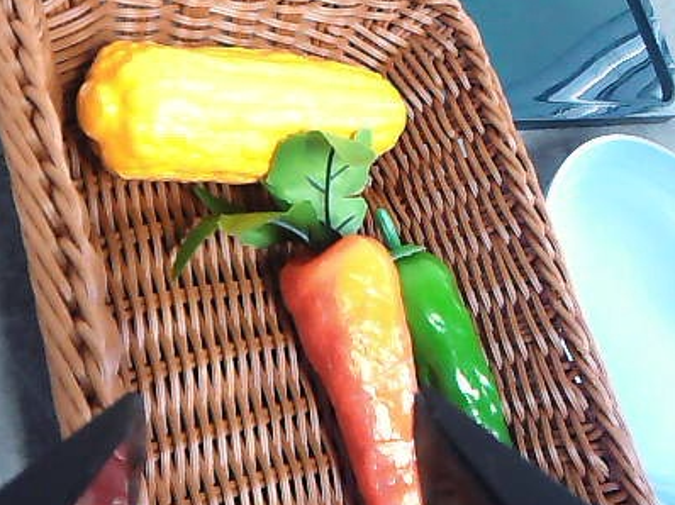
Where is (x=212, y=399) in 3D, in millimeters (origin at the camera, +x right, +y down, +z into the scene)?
(-41, 49, 256)

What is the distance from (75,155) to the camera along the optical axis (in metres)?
0.25

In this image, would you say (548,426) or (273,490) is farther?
(548,426)

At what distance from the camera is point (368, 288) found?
256mm

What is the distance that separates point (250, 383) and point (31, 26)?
135 millimetres

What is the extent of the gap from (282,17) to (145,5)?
56mm

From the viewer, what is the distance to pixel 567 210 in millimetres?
418

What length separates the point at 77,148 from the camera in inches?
10.02

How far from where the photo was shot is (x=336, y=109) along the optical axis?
0.882 feet

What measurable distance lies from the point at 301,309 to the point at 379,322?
26 millimetres

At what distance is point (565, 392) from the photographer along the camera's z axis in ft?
0.95

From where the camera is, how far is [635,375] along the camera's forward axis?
0.41 metres

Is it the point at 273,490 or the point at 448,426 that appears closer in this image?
the point at 448,426

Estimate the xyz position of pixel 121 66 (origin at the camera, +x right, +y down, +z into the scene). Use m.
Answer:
(-0.064, -0.055, 0.225)

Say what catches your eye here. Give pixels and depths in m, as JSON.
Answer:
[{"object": "yellow corn cob", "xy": [236, 110], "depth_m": 0.240}, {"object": "orange carrot", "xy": [362, 361], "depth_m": 0.253}, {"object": "green pepper", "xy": [446, 336], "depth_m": 0.278}, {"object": "basket", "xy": [48, 209], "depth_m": 0.191}]

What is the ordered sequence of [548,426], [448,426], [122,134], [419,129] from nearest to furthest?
1. [448,426]
2. [122,134]
3. [548,426]
4. [419,129]

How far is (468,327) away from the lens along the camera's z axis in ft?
0.93

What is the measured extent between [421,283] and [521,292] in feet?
0.15
